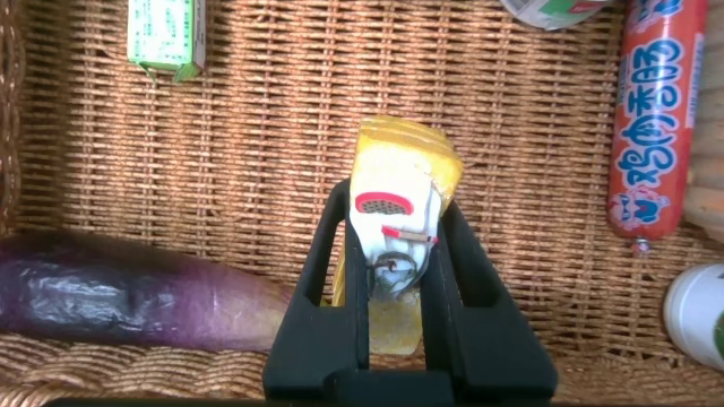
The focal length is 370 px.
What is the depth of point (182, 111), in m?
0.18
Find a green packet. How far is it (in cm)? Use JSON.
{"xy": [166, 33], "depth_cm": 15.7}
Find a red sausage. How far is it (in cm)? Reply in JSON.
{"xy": [651, 113], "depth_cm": 16.0}
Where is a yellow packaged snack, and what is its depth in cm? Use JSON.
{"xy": [398, 193], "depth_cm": 8.6}
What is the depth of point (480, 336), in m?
0.07
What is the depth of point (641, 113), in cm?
16.2
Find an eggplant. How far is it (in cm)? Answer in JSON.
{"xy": [137, 300], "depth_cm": 14.6}
